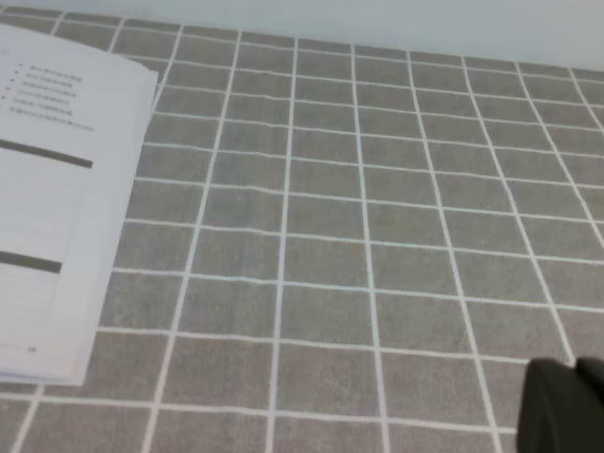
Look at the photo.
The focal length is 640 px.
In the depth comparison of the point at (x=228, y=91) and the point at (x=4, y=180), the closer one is the point at (x=4, y=180).
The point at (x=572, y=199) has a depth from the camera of 17.0 in.
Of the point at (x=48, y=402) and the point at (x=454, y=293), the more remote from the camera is the point at (x=454, y=293).
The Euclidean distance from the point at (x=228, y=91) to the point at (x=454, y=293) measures 9.4 in.
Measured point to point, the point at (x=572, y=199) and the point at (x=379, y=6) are 9.5 in apart.
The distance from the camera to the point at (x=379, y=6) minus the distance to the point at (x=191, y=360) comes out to 10.5 in.
